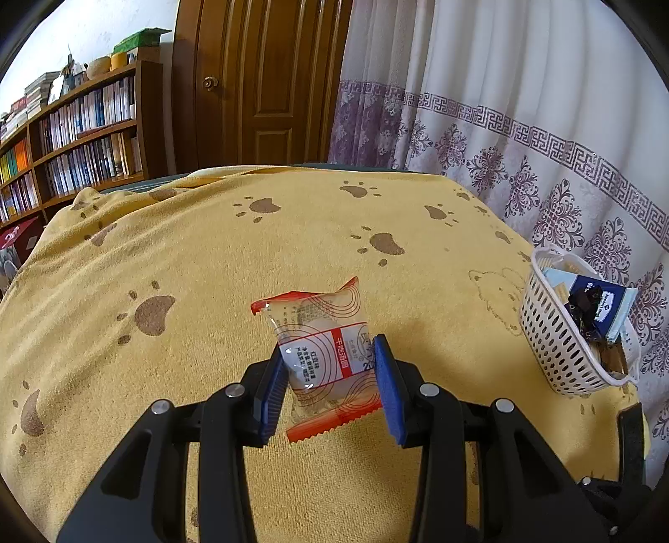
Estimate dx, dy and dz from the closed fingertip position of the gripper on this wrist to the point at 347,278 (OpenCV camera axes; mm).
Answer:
(15, -32, 112)

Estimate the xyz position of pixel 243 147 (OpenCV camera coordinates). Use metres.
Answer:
(-0.437, -0.633, 1.104)

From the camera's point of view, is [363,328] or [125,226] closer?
[363,328]

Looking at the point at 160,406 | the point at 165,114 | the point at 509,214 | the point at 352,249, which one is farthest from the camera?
the point at 165,114

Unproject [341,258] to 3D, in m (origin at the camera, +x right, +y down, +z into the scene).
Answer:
(0.009, -0.018, 0.263)

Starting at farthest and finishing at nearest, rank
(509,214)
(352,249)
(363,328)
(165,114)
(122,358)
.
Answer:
(165,114), (509,214), (352,249), (122,358), (363,328)

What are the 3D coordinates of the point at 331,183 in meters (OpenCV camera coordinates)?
(-0.001, -0.149, 0.400)

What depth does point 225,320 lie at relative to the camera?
18.9cm

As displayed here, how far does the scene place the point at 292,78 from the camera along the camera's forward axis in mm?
932

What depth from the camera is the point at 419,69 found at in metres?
0.607

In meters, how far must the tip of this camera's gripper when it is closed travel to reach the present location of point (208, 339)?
0.103

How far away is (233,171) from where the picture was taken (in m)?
0.380

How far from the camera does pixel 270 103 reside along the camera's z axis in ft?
3.254

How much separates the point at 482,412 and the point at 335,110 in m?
1.099

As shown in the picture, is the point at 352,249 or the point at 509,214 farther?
the point at 509,214

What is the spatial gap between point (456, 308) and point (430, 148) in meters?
0.570

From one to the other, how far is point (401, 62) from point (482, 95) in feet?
1.475

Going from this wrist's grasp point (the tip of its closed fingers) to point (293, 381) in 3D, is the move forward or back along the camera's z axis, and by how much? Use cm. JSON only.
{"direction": "back", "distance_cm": 2.7}

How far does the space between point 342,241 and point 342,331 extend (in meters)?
0.182

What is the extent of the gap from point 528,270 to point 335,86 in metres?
1.175

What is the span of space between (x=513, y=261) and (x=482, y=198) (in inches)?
12.08

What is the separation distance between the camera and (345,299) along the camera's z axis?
0.123 meters

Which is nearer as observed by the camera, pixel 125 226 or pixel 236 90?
pixel 125 226

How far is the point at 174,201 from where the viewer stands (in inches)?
11.38

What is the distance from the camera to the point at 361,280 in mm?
242

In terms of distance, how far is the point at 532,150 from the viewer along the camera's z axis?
1.162ft

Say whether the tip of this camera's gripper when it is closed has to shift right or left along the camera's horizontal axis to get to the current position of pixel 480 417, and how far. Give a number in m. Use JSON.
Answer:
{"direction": "right", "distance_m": 0.049}
